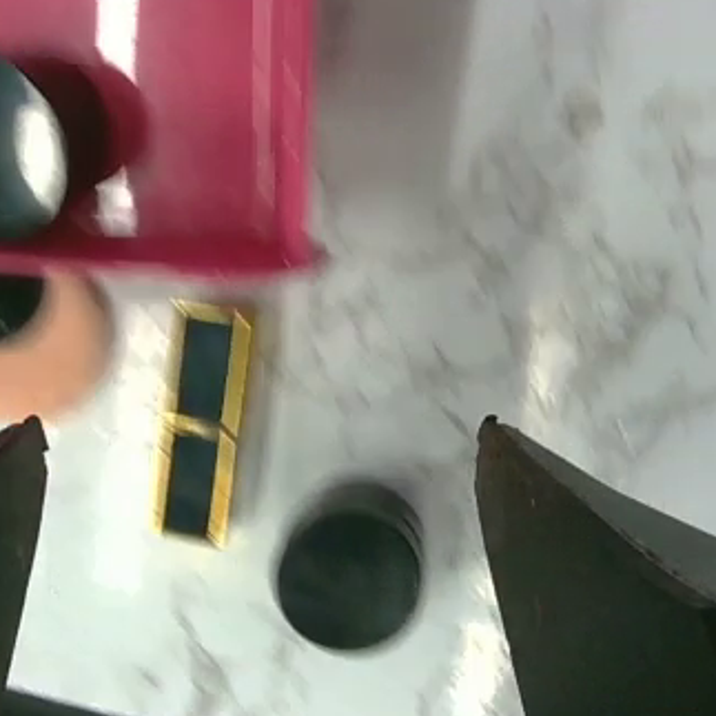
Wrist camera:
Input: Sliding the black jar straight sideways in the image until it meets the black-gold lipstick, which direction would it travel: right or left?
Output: left
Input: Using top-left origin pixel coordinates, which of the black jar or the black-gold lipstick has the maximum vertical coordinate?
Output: the black jar
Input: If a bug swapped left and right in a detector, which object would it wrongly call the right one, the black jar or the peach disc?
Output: the peach disc
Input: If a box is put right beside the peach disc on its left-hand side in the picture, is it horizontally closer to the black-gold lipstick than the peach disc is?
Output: no
